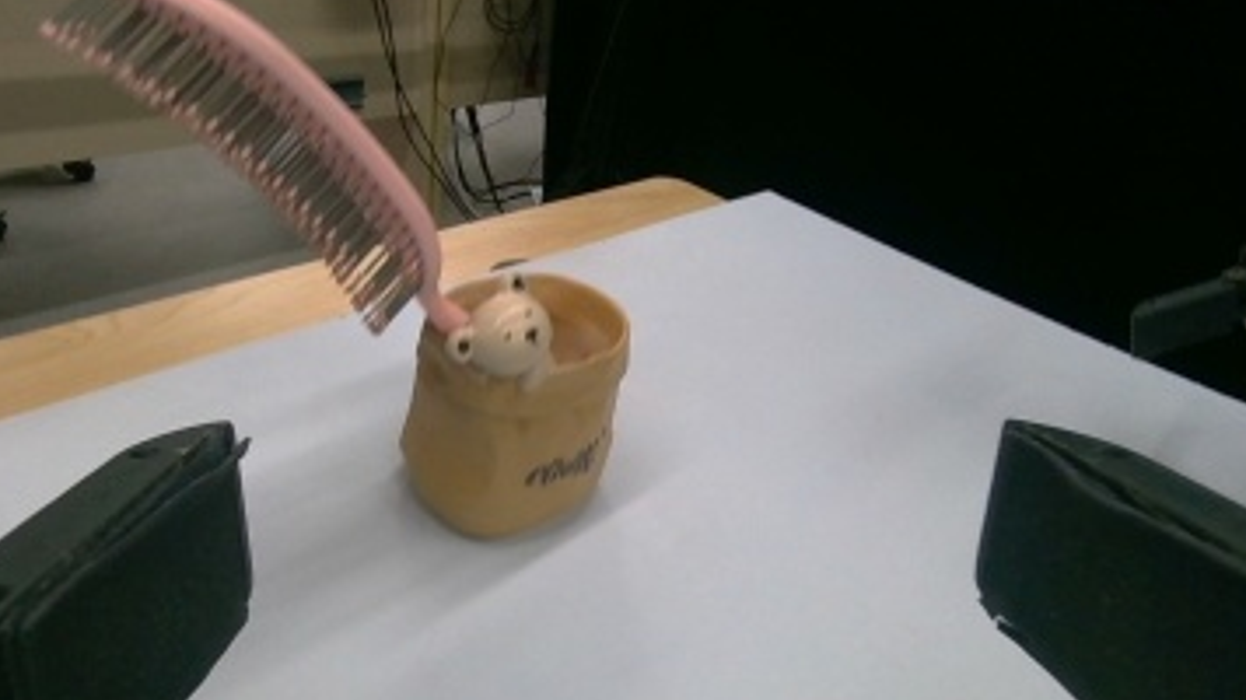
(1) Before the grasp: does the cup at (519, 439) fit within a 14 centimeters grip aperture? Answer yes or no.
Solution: Yes.
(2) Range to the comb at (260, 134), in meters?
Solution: Maybe 0.193 meters.
